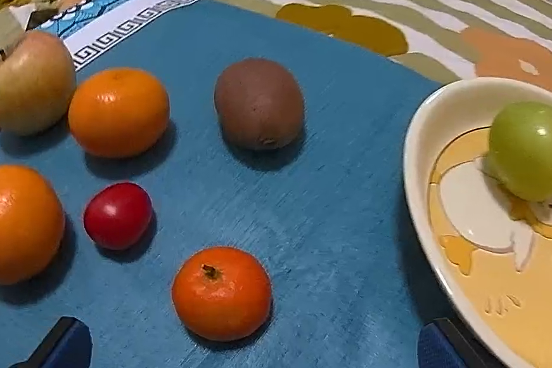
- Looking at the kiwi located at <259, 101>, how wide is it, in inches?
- 1.8 in
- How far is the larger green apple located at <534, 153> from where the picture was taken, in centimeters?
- 15.5 cm
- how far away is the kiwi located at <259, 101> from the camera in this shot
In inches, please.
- 7.7 in
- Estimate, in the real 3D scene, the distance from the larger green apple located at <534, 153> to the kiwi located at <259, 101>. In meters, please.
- 0.146 m
